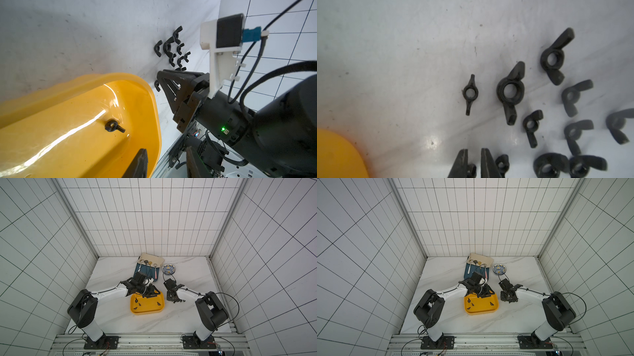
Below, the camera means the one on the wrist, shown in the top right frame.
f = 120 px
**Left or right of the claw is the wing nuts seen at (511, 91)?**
Right

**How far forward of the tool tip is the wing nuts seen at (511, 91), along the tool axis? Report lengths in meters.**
About 0.023 m

